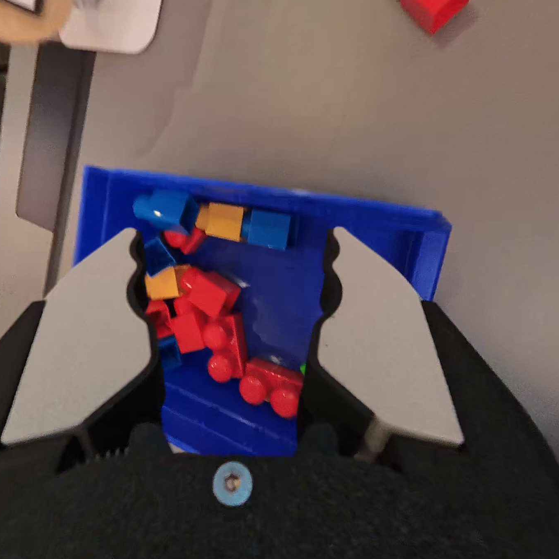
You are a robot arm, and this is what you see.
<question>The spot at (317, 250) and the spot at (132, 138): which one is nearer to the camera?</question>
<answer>the spot at (317, 250)</answer>
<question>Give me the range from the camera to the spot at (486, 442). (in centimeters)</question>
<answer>6.5 centimeters</answer>
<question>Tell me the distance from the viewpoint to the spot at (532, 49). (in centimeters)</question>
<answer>24.9 centimeters</answer>
